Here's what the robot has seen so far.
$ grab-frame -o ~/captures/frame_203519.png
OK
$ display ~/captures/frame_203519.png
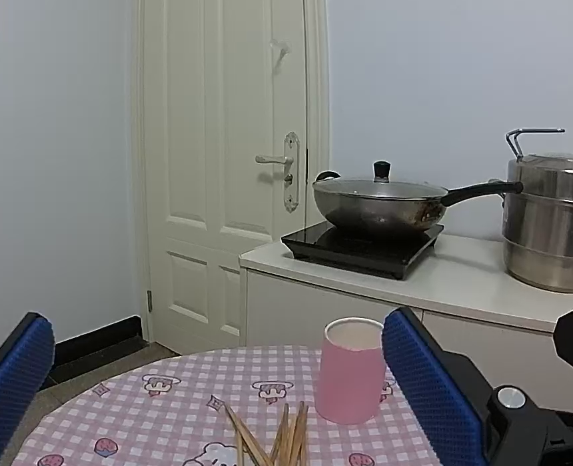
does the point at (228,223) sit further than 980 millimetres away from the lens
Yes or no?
yes

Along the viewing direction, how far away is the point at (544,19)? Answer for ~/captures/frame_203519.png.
Approximately 816 millimetres.

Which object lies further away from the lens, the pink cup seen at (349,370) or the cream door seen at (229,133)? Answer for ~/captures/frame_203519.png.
Looks like the cream door.

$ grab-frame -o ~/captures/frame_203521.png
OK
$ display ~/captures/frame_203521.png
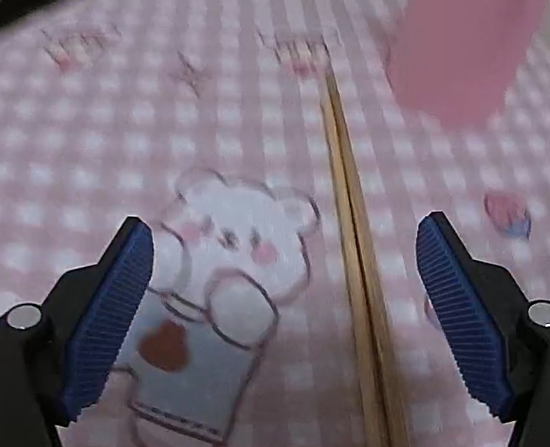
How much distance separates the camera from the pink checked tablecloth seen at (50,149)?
Maybe 228 millimetres.

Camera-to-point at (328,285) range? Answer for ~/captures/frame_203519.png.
The camera is 759 millimetres from the point at (328,285).

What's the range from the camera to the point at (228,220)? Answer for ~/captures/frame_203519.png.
That's 1528 millimetres.

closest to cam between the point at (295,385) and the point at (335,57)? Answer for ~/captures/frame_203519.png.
the point at (295,385)

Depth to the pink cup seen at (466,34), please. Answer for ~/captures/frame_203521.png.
The pink cup seen at (466,34) sits about 219 millimetres away.

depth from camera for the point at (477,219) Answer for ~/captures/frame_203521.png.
Estimated at 231 millimetres.

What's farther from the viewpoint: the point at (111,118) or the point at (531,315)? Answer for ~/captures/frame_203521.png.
It would be the point at (111,118).

